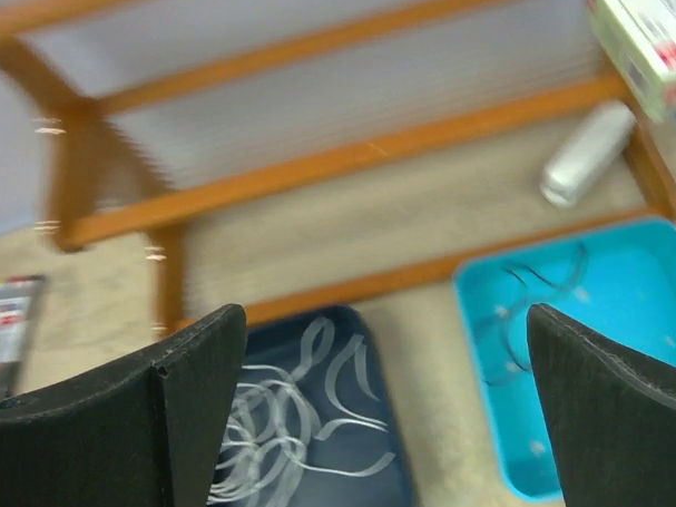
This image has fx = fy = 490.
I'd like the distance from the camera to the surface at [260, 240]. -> 53.0 cm
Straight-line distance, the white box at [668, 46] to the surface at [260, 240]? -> 39.8 cm
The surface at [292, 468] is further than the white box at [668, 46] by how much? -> 14.7 cm
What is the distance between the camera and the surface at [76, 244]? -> 38.3 cm
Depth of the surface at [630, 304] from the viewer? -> 39.3 cm
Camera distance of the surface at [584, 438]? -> 10.0 cm
